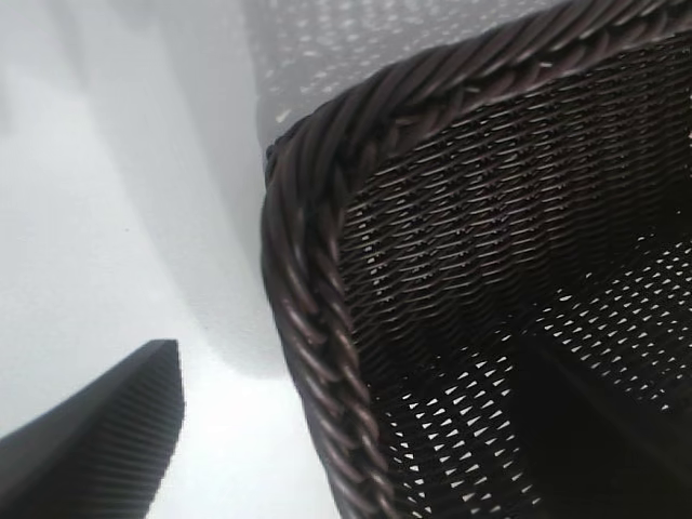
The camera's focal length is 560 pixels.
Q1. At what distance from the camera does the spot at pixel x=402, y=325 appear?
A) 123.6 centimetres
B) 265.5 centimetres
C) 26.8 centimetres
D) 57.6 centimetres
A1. C

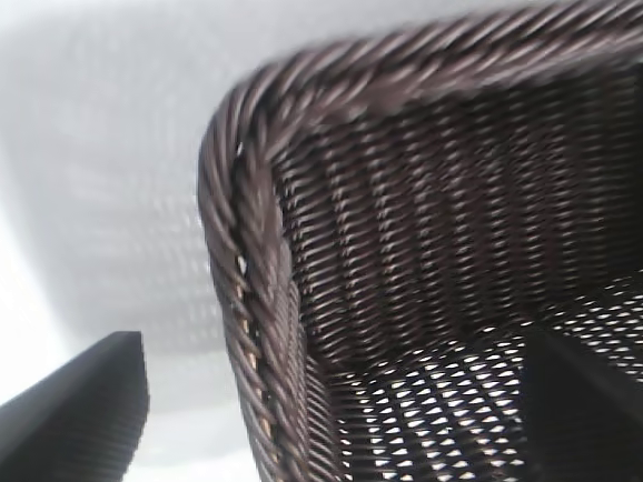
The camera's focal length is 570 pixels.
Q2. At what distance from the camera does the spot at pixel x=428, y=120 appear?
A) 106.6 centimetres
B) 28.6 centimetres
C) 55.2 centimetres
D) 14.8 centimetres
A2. B

